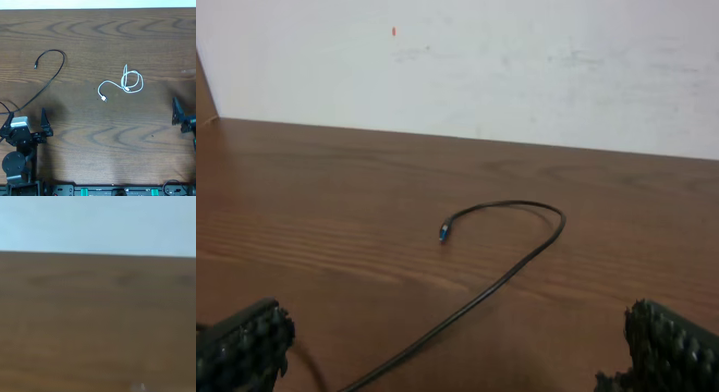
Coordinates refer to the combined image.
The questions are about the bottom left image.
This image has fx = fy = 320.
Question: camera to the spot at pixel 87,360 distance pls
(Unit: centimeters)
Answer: 35.5

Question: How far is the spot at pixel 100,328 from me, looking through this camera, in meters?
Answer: 0.404

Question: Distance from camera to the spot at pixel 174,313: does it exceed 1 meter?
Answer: No

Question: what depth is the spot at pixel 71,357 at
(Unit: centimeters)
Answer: 35.8

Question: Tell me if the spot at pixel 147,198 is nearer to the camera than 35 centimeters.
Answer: No

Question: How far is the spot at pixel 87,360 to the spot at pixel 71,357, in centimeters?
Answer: 1.8

